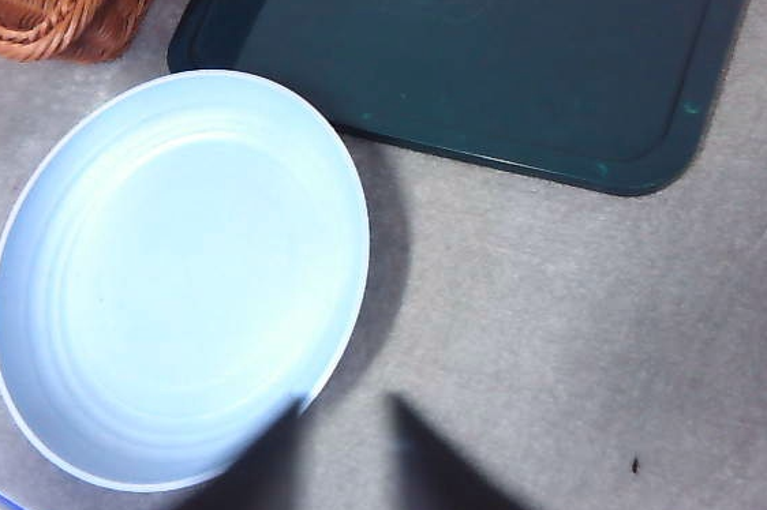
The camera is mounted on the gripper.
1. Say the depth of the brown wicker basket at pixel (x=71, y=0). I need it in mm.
It's about 301 mm away.
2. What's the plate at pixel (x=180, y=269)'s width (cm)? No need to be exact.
Looks like 20 cm.
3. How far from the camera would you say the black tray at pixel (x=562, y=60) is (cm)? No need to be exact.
It's about 27 cm away.
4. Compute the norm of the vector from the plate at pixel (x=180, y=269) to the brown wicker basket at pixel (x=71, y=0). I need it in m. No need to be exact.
I'd say 0.14 m.
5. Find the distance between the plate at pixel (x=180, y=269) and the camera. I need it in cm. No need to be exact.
I'd estimate 31 cm.
